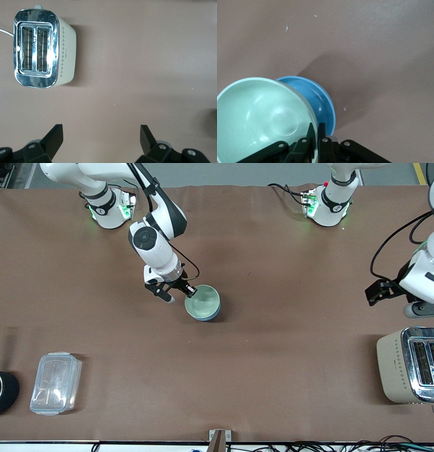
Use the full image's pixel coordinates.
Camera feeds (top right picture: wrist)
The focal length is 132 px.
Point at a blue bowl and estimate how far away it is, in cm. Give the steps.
Position in the image: (319, 102)
Edge pixels: (292, 76), (335, 123)
Size in the image = sqrt((335 - 292)^2 + (123 - 76)^2) = 64 px
Actual size: about 9.9 cm
Distance from the camera = focal length * actual size / size in the image = 132 * 9.9 / 64 = 20.4 cm
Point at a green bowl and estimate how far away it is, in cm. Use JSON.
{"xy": [258, 115], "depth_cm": 18.0}
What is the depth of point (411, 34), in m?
0.20
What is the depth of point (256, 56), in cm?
25.5
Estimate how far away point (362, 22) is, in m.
0.21
